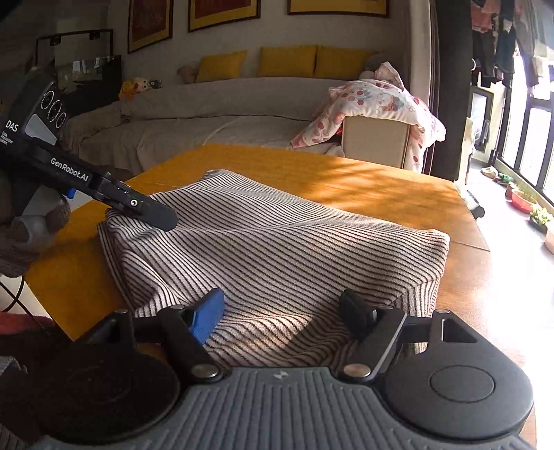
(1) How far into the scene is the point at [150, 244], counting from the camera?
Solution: 16.3 cm
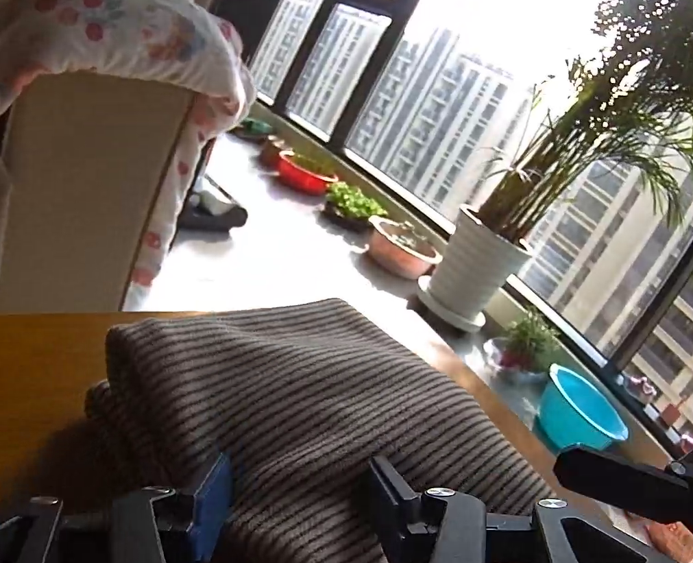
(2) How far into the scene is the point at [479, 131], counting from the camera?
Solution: 242.2 cm
